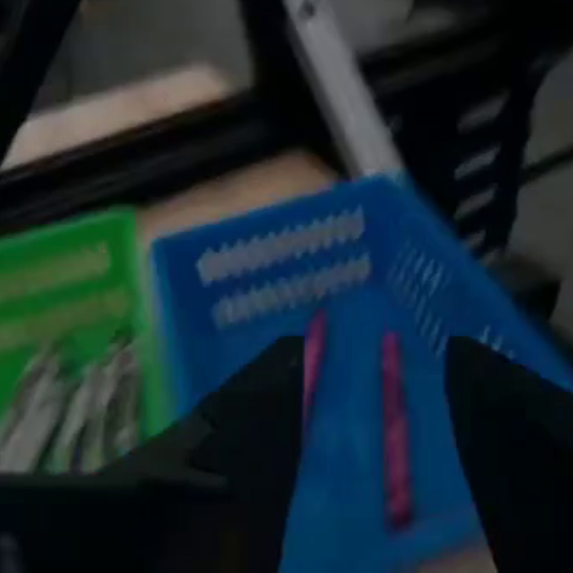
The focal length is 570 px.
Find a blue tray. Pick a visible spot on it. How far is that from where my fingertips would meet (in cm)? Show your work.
Where the fingertips would meet: at (386, 363), depth: about 11.0 cm
Blue tray: at (279, 269), depth: about 25.6 cm
Forward = object depth - fingertip depth = 25.6 - 11.0 = 14.6 cm
Right of the fingertips: about -3.5 cm
Down from the fingertips: about -1.7 cm
Total distance = sqrt(forward^2 + right^2 + down^2) = sqrt(14.6^2 + (-3.5)^2 + (-1.7)^2) = 15.1 cm
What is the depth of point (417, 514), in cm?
19.4
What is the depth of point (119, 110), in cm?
45.3
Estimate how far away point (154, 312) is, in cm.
20.7
